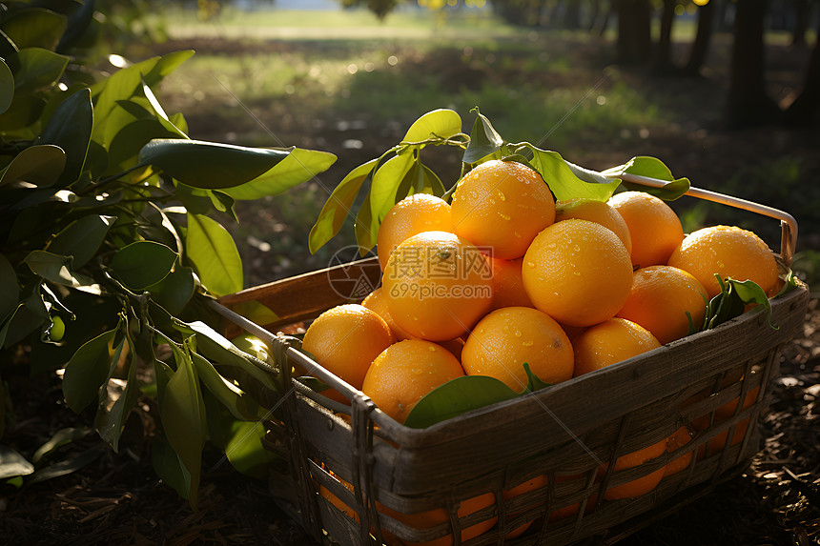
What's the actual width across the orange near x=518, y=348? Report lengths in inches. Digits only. 2.8
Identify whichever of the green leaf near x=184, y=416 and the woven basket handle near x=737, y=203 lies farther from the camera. woven basket handle
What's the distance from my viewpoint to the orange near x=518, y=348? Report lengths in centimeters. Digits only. 59.9
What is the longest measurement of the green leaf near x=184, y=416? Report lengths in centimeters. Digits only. 11.0
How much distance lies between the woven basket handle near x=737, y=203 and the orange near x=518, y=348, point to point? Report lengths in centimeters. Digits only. 28.8
